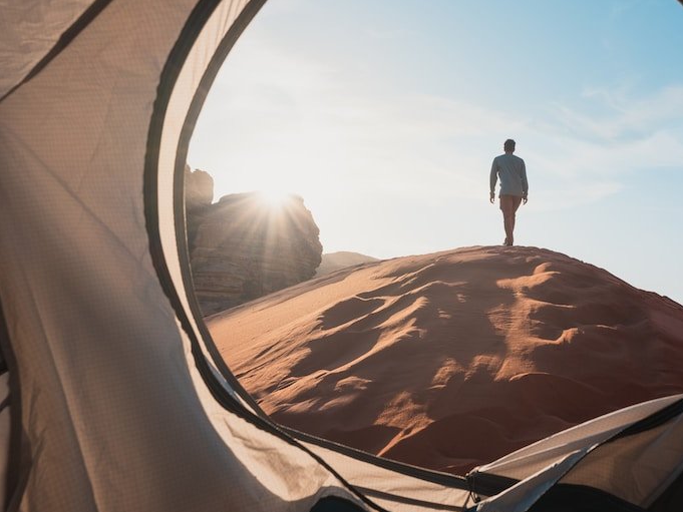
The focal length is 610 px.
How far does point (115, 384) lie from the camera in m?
2.09

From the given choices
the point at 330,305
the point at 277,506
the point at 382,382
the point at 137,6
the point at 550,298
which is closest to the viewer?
the point at 137,6

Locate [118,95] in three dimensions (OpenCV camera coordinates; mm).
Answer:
(-651, -506, 1965)

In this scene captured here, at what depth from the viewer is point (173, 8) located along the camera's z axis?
188cm

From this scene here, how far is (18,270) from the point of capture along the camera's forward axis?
1896 mm

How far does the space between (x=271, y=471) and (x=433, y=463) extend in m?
1.19

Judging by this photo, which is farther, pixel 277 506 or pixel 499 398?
pixel 499 398

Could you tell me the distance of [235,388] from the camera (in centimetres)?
252

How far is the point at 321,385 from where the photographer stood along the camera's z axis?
456 cm

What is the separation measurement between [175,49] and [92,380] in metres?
1.03

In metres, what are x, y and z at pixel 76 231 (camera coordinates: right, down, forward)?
(-0.75, -0.09, 2.00)

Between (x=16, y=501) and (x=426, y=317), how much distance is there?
4.26 metres

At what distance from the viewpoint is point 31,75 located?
1.82 metres

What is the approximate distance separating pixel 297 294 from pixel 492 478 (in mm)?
8145

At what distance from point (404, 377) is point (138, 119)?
9.26ft

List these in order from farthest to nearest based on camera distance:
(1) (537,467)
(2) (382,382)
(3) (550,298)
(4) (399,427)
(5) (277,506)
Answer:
(3) (550,298) > (2) (382,382) > (4) (399,427) > (1) (537,467) > (5) (277,506)

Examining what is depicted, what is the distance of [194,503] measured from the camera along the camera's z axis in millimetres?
2128

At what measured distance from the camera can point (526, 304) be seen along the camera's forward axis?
581 centimetres

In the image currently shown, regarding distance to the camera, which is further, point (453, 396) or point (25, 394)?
point (453, 396)

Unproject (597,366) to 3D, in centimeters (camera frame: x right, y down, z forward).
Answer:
(184, 77, 424)

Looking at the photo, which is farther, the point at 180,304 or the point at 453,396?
the point at 453,396

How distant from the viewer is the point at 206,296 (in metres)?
17.0

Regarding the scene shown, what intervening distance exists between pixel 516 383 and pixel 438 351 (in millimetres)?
914
